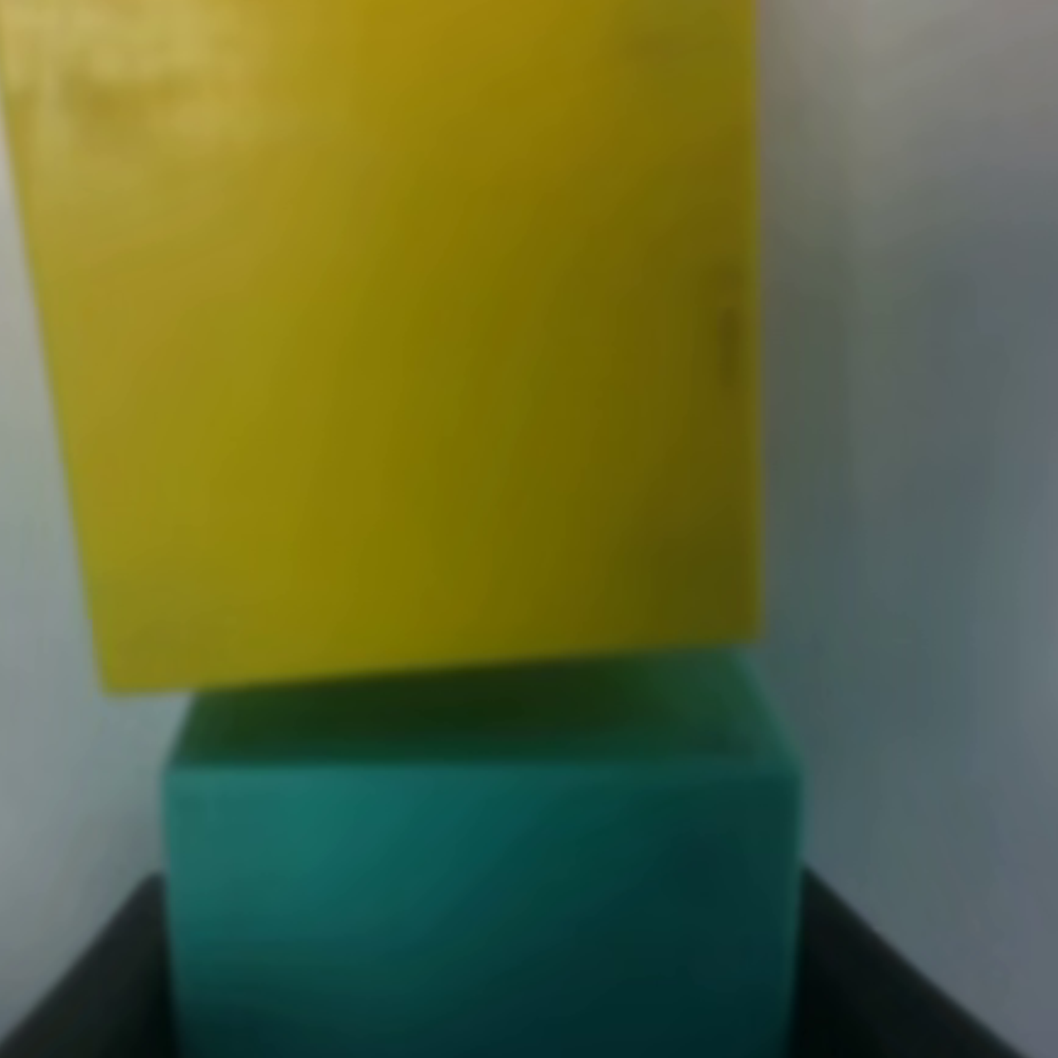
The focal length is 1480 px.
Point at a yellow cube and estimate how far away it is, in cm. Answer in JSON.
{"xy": [393, 325], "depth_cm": 9.4}
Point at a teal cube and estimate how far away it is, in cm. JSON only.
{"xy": [479, 932], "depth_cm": 10.8}
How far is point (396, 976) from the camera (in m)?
0.109
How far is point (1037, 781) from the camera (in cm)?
13.9
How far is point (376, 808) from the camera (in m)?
0.105
